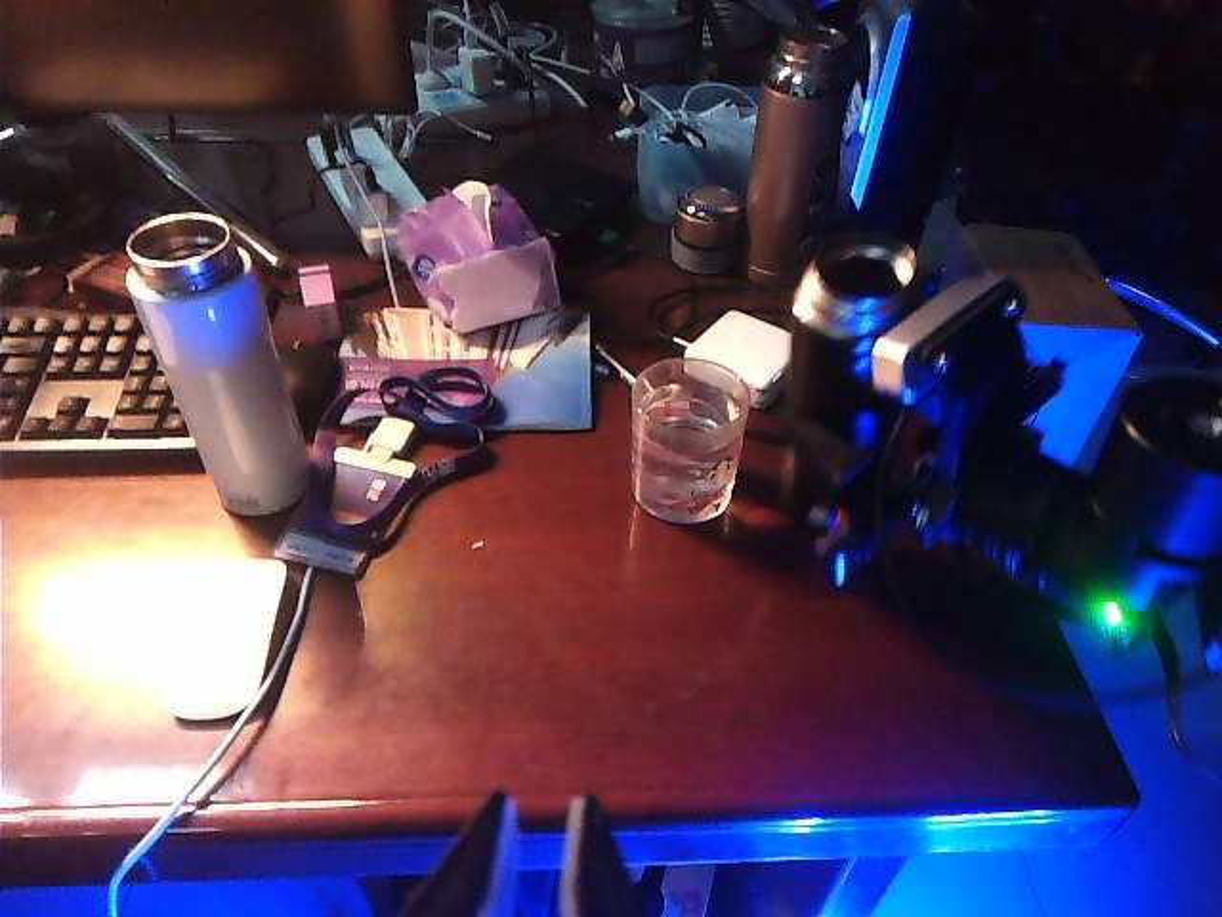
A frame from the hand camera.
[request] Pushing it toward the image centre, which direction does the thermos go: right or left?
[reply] left
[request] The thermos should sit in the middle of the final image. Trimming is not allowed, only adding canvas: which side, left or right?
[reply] right
